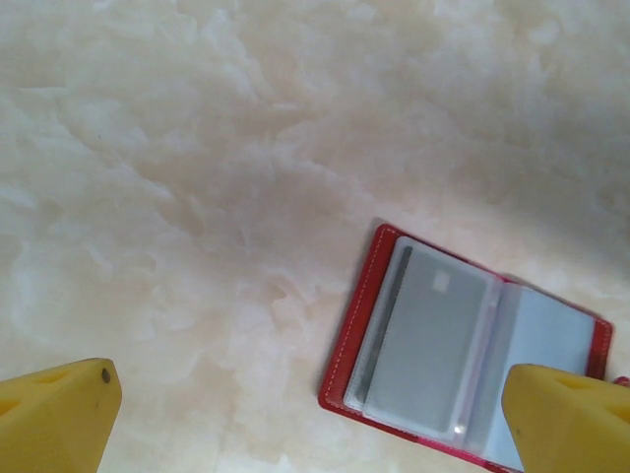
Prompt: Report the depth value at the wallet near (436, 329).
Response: 8 inches.

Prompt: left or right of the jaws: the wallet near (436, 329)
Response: Right.

